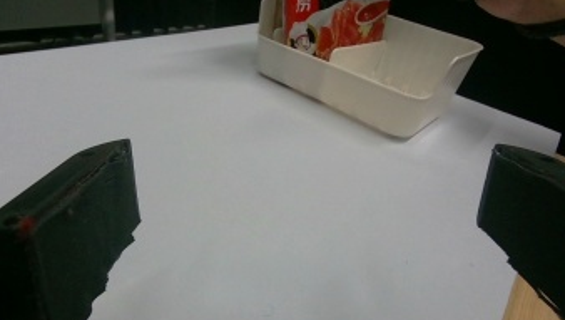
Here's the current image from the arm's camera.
the surface at (298, 15) to the surface at (136, 4) straight line (cm):
216.9
the surface at (164, 290) depth (from camera) (cm):
19.2
depth difference (the surface at (136, 4) farther than the surface at (298, 15)) (cm):
178.8
lens-to-surface at (326, 243) distance (cm):
24.1
distance camera to the surface at (381, 153) (cm):
35.3
lens-to-surface at (126, 0) distance (cm):
212.5
